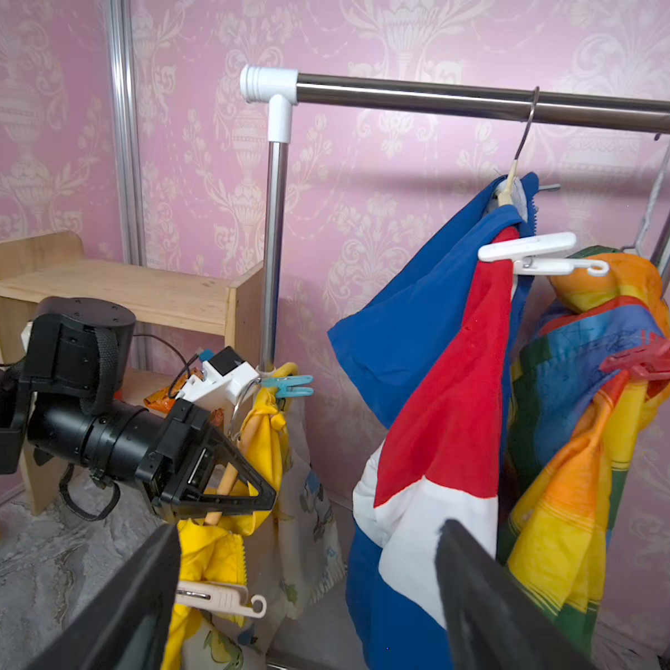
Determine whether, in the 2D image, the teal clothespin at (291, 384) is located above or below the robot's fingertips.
The teal clothespin at (291, 384) appears above the robot's fingertips in the 2D image.

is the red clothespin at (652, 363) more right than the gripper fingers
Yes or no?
yes

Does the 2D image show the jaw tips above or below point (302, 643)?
In the 2D image, the jaw tips are above point (302, 643).

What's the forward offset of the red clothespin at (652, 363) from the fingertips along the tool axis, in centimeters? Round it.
In the pointing direction, the distance still to close between the jaws and the red clothespin at (652, 363) is 15 centimeters.

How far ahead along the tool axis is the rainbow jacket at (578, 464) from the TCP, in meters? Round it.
For the fingertips to be even with the rainbow jacket at (578, 464), the arm must advance 0.11 meters.

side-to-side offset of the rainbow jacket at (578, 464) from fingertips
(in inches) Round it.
Measured sideways from the fingers, the position of the rainbow jacket at (578, 464) is 7 inches to the right.

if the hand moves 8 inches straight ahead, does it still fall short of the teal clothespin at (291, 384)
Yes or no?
yes

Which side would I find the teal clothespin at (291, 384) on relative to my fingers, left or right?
Compared with the jaws, the teal clothespin at (291, 384) is off to the left.

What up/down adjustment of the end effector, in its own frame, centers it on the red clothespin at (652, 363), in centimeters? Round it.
The up/down move of the end effector in its own frame that lines it up with the red clothespin at (652, 363) is 4 centimeters down.

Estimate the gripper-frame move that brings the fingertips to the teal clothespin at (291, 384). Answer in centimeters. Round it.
The fingertips will meet the teal clothespin at (291, 384) after a gripper-frame move of 2 centimeters to the left, 14 centimeters down and 28 centimeters forward.

